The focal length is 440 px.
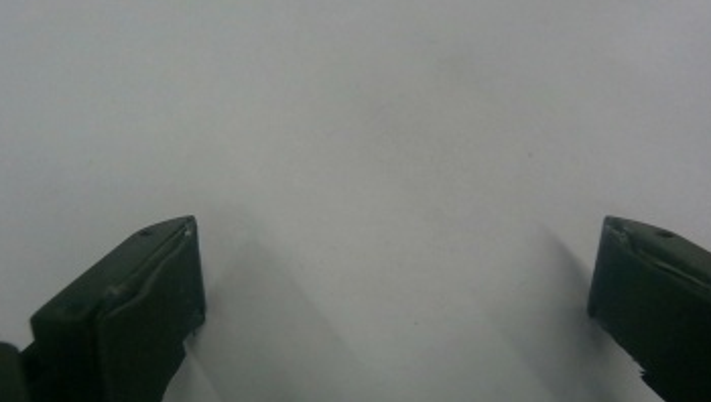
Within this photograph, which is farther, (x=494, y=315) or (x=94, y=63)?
(x=94, y=63)

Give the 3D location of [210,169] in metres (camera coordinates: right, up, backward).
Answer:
(-0.038, 0.008, -0.117)

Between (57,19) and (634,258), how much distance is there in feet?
0.55

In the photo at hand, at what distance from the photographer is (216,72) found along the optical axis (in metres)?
0.13

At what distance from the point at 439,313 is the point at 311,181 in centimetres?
4.6

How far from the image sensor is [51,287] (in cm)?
10.5

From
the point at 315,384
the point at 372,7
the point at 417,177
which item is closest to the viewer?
the point at 315,384

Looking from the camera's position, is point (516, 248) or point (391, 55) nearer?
point (516, 248)

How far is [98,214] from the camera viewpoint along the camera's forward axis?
0.367 feet

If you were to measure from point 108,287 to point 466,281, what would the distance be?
2.99 inches

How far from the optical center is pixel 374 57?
0.435ft

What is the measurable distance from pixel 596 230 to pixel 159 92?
124mm

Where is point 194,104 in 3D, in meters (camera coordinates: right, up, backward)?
(-0.046, 0.027, -0.125)

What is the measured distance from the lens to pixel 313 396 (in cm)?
9.6

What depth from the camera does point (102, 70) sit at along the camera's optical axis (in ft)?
0.43

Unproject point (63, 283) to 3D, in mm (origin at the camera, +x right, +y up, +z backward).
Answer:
(-69, -20, -104)

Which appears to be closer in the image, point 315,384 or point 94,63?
point 315,384

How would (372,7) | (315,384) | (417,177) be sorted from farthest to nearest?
(372,7) > (417,177) > (315,384)

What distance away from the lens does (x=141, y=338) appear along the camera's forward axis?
65mm

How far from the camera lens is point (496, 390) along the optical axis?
9.6 cm

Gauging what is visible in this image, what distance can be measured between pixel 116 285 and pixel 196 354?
43mm

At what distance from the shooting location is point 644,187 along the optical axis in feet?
0.38

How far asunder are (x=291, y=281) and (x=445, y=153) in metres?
0.05
